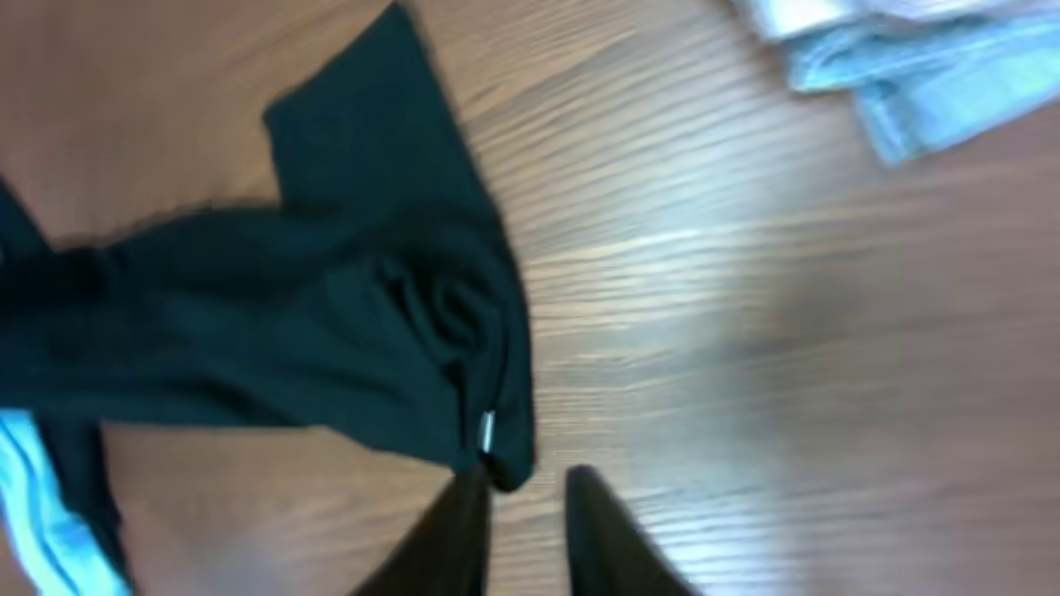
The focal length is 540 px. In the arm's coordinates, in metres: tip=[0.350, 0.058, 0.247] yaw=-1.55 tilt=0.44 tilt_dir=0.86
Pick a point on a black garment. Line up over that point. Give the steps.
Black garment: at (322, 312)
Spot straight below the gripper: (666, 297)
Offset right in the image ≈ -0.258 m
Offset up in the image ≈ -0.024 m
Image right, in the arm's axes = (cos(yaw), sin(yaw)) = (cos(-1.55), sin(-1.55)) = (0.021, -1.000)
Image up, in the arm's axes = (-sin(yaw), cos(yaw)) = (1.000, 0.021)
Move = offset right × image right + offset up × image up = -0.258 × (0.021, -1.000) + (-0.024) × (1.000, 0.021) = (-0.029, 0.257) m
New position = tip + move = (0.350, 0.058) + (-0.029, 0.257) = (0.321, 0.315) m
Length of the move = √((-0.029)² + 0.257²) = 0.259 m
Lined up to begin with (within 0.02 m)? 0.259 ≥ 0.02, so no
